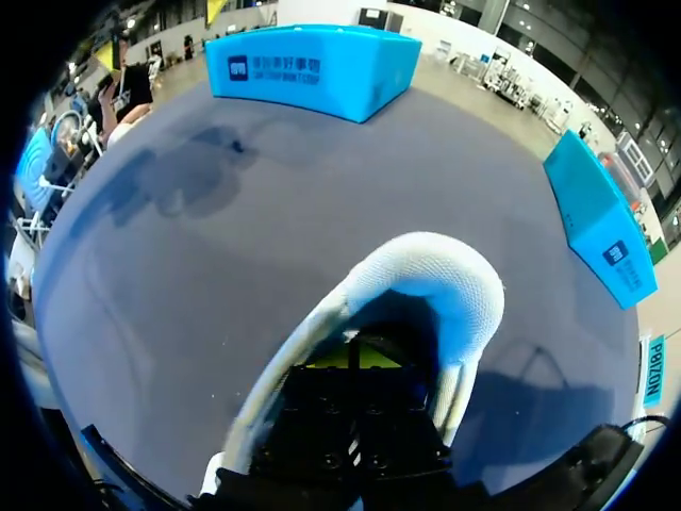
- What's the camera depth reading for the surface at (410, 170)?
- Somewhere near 251 mm.
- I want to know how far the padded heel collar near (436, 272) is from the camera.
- The padded heel collar near (436, 272) sits about 53 mm away.
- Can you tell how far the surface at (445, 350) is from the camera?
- Its depth is about 70 mm.
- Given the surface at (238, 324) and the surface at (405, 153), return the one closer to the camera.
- Pretty sure it's the surface at (238, 324).
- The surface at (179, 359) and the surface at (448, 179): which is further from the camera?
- The surface at (448, 179) is further away.
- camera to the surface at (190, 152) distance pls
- It's about 225 mm away.
